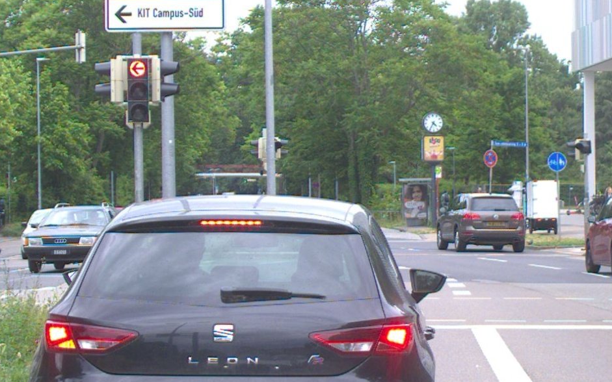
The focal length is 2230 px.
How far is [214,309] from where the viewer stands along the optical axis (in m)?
8.65

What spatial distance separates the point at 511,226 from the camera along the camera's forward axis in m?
61.7

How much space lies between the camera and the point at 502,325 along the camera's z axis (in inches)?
927

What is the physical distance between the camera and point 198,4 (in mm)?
32383

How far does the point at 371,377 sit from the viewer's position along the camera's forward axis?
8.58 m

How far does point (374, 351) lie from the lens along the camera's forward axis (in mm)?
8641
